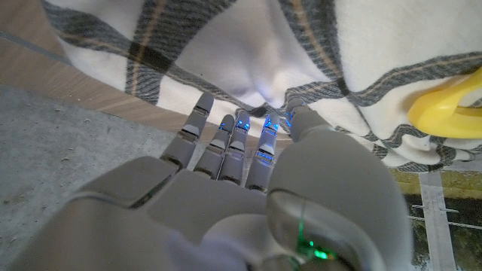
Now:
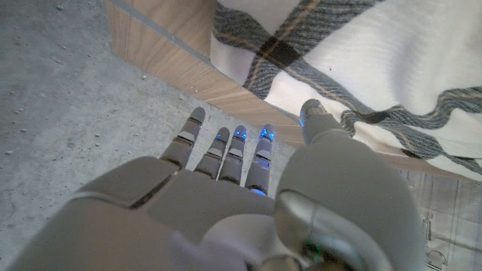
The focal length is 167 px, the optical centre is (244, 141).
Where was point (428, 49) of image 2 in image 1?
[260, 59]
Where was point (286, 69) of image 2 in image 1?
[167, 74]
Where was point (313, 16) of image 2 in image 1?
[163, 26]
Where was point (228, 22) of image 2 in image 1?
[69, 22]
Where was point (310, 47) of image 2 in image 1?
[177, 54]
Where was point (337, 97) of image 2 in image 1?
[223, 98]
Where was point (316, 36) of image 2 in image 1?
[177, 44]
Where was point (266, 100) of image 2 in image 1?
[158, 105]
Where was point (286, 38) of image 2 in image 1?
[149, 44]
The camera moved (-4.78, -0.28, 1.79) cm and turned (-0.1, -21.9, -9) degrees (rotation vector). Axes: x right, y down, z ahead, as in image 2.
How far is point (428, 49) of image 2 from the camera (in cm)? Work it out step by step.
Match in image 1: (260, 59)
Lens distortion: small, but non-square pixels can throw off triangulation
Depth by eye: about 11.8 cm
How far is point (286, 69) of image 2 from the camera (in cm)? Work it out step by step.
Match in image 1: (167, 74)
Lens distortion: small, but non-square pixels can throw off triangulation
Depth by eye: about 19.4 cm
